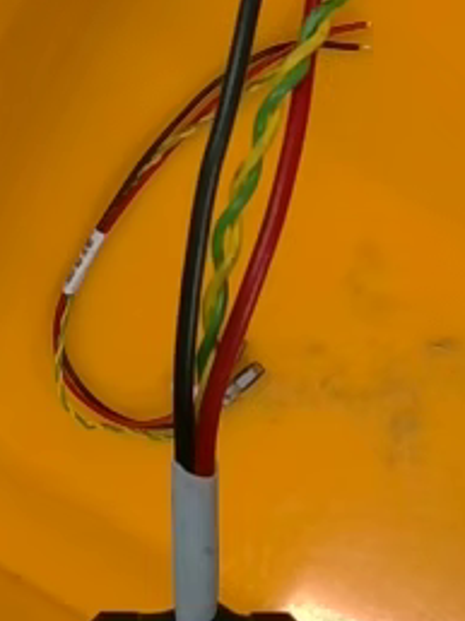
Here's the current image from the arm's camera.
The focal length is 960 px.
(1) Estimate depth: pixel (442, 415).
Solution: Pixel (442, 415) sits 30.8 cm from the camera.
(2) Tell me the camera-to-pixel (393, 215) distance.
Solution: Relative to the camera, pixel (393, 215) sits at a depth of 28.2 cm.
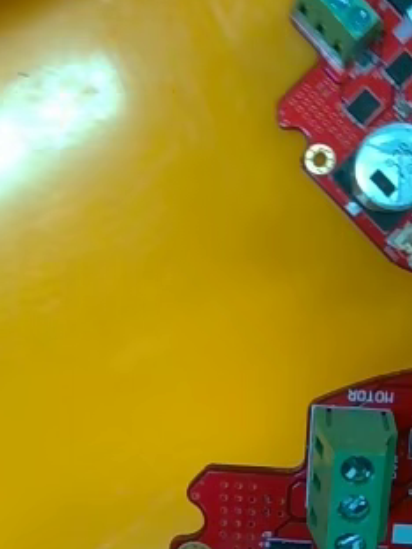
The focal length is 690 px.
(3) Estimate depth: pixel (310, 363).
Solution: Pixel (310, 363) sits 16.2 cm from the camera.
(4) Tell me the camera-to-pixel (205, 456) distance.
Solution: Relative to the camera, pixel (205, 456) sits at a depth of 16.6 cm.
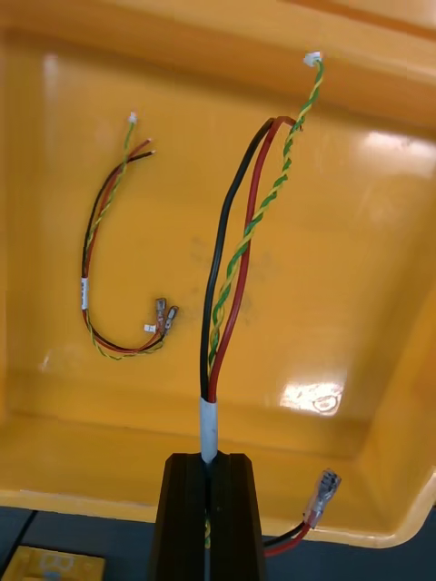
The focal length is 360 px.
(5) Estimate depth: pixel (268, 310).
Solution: Pixel (268, 310) sits 26.0 cm from the camera.
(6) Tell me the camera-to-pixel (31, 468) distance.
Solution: Relative to the camera, pixel (31, 468) sits at a depth of 24.6 cm.
